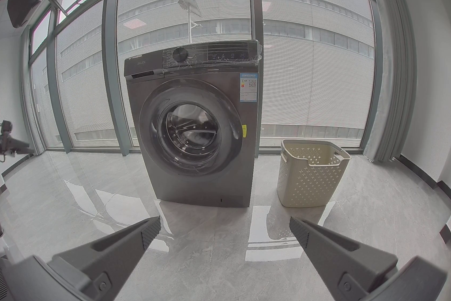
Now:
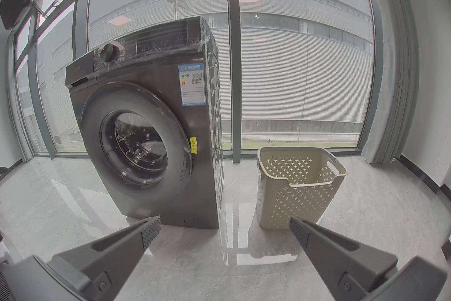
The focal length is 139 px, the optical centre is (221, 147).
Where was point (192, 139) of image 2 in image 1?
[244, 126]
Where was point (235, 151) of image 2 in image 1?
[255, 147]
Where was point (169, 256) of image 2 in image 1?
[208, 231]
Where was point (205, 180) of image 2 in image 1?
[247, 160]
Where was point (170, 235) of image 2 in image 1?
[206, 213]
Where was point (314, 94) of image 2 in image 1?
[321, 99]
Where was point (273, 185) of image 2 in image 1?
[297, 164]
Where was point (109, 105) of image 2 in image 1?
[173, 97]
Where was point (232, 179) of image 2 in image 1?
hidden
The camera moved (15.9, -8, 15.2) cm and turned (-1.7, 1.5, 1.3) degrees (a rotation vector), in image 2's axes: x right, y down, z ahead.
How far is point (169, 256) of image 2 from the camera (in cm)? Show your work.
Same point in image 1: (208, 231)
Lens distortion: too large to triangulate
Depth by eye ≈ 50.7 cm
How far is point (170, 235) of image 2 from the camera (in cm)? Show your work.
Same point in image 1: (206, 213)
Lens distortion: too large to triangulate
Depth by eye ≈ 61.1 cm
